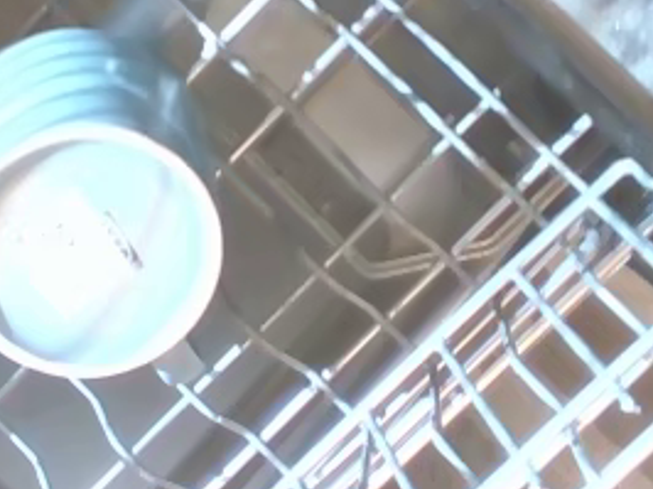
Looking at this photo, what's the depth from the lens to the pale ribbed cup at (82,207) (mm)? 398 millimetres from the camera.
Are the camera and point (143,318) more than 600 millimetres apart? No
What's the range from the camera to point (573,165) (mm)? Somewhere near 497 millimetres.
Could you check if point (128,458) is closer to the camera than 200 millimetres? No
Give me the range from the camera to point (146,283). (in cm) 41 centimetres.
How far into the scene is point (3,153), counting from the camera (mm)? It's roughly 386 millimetres from the lens.
